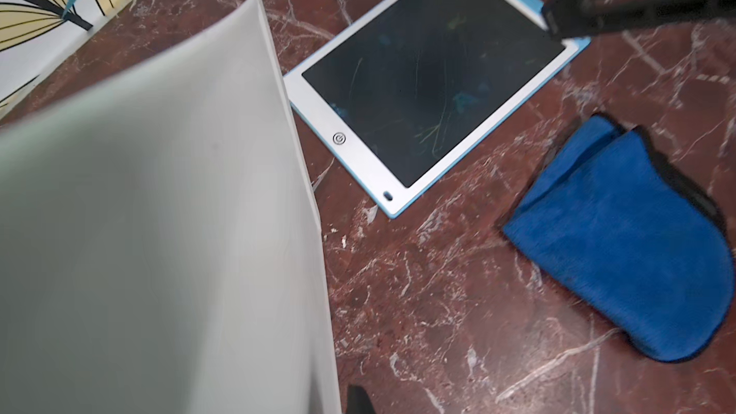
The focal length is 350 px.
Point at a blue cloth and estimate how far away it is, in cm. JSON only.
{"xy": [613, 222], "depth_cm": 29.4}
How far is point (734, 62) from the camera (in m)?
0.35
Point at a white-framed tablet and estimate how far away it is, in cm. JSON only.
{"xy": [452, 22], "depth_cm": 39.0}
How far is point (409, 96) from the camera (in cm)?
36.3
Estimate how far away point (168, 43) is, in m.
0.41
